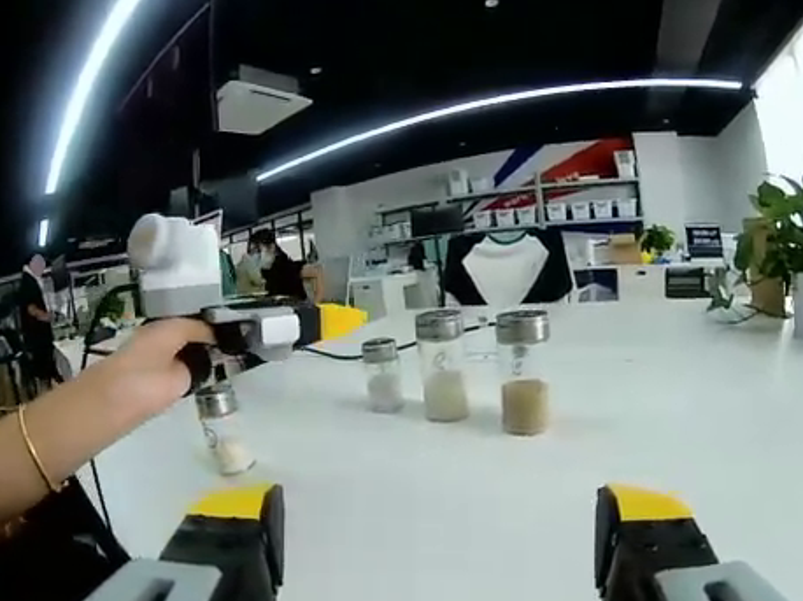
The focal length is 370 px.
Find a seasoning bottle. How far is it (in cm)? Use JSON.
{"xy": [379, 353], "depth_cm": 44.6}
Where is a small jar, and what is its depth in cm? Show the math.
Location: (437, 326)
Edges: (438, 310), (445, 420)
Span in pixels = √((445 − 438)² + (420 − 310)²) = 110 px
Actual span ≈ 12.6 cm
Depth = focal length × actual span ÷ span in pixels = 370 × 12.6 ÷ 110 = 42.4 cm
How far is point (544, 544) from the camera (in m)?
0.207
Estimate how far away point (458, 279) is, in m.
1.364
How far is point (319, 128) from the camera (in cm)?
385.6
